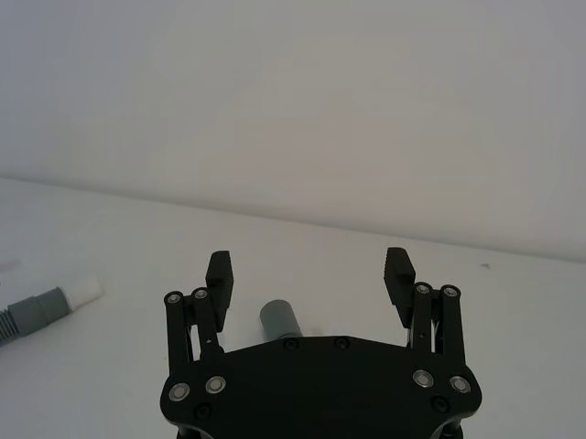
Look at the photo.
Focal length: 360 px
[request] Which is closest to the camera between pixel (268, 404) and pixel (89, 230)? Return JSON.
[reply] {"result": "pixel (268, 404)"}
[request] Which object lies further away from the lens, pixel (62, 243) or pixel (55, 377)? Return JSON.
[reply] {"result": "pixel (62, 243)"}
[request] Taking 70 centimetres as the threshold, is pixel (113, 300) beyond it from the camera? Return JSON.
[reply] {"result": false}
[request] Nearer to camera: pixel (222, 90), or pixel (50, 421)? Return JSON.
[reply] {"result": "pixel (50, 421)"}
